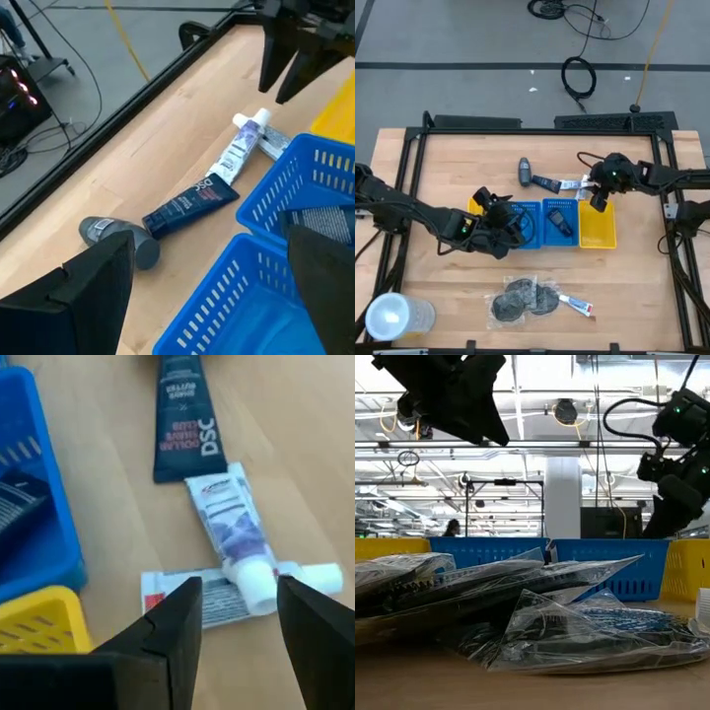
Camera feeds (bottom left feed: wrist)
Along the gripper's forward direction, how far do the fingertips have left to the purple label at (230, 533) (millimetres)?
About 46 millimetres along the axis.

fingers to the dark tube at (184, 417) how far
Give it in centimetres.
roughly 13.0 centimetres

